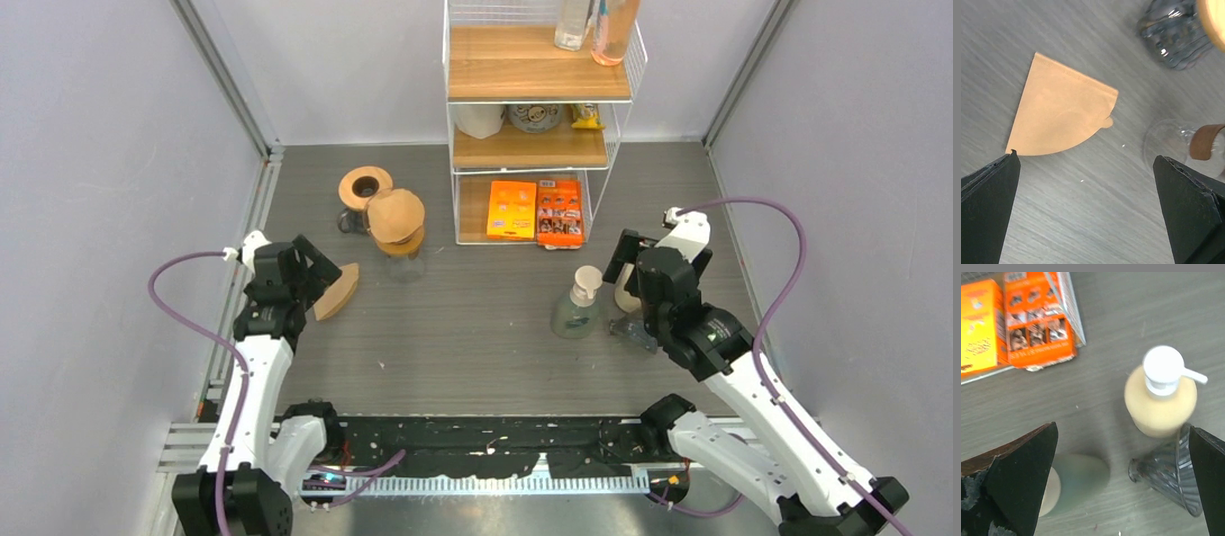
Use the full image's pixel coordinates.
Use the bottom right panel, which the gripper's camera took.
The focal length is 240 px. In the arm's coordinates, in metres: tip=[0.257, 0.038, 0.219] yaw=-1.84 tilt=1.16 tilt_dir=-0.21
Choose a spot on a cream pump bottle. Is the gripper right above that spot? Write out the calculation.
Cream pump bottle: pixel (1160, 404)
Spot straight below the gripper: (1144, 454)
Gap right in the image: about 0.025 m
Gap up in the image: about 0.038 m
Image right, in the arm's axes = (cos(yaw), sin(yaw)) = (cos(-1.84), sin(-1.84)) = (-0.266, -0.964)
Image up, in the arm's axes = (-sin(yaw), cos(yaw)) = (0.964, -0.266)
Move = gap right * image right + gap up * image up = 0.025 * (-0.266, -0.964) + 0.038 * (0.964, -0.266) = (0.030, -0.034) m
Target = tip + move = (0.257, 0.038) + (0.030, -0.034) = (0.287, 0.004) m
Length of the move = sqrt(0.030^2 + (-0.034)^2) = 0.045 m
Lined up (within 0.02 m)? 0.045 >= 0.02, so no
